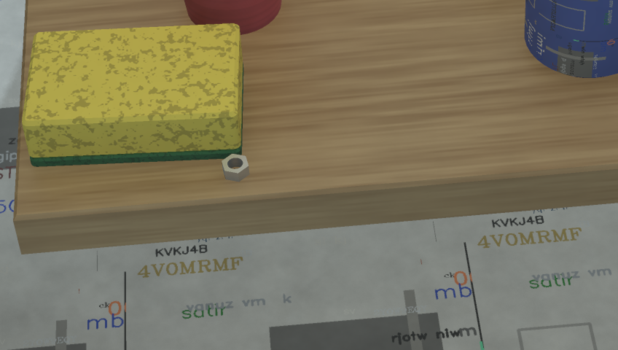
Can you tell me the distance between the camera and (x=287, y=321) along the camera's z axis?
1997 mm

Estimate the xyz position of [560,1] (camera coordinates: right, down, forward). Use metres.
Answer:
(0.131, -0.090, 0.963)

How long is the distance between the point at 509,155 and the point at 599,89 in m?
0.070

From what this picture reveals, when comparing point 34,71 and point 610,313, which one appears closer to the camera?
point 34,71

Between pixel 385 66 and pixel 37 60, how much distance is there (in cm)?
18.9

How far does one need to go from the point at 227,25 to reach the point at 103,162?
101 mm

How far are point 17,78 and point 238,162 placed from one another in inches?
53.83

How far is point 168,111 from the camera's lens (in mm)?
953

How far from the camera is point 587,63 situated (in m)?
0.986

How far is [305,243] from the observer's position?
2.074 m

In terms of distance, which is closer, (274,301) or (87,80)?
(87,80)

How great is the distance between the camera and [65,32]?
100.0 centimetres

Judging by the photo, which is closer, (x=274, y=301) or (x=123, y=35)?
(x=123, y=35)

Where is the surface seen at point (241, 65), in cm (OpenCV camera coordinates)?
(-3.7, -5.9, 100.2)

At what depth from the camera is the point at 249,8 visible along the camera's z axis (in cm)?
102.6

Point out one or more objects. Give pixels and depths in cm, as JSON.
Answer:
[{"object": "nut", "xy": [235, 162], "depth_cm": 96.7}]

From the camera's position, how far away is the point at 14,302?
2036 millimetres

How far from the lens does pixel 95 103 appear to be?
95.9 cm
